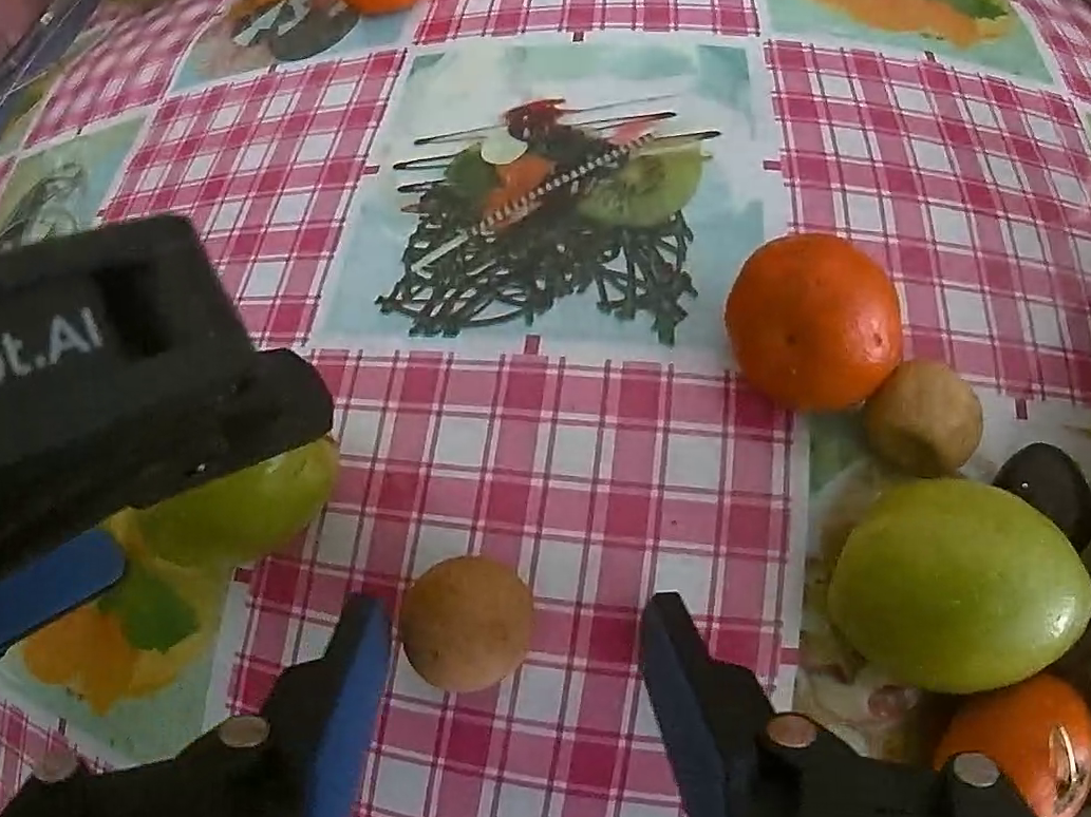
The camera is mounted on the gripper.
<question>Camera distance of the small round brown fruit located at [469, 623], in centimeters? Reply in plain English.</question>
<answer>The small round brown fruit located at [469, 623] sits 11.3 centimeters from the camera.</answer>
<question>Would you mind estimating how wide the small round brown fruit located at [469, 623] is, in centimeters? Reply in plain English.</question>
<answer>In reality, the small round brown fruit located at [469, 623] is 2.6 centimeters wide.</answer>
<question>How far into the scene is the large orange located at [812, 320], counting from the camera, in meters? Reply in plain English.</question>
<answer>The large orange located at [812, 320] appears at a camera distance of 0.108 meters.</answer>
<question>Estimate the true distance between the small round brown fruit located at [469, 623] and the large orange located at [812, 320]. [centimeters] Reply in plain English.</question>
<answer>The small round brown fruit located at [469, 623] and the large orange located at [812, 320] are 8.3 centimeters apart.</answer>
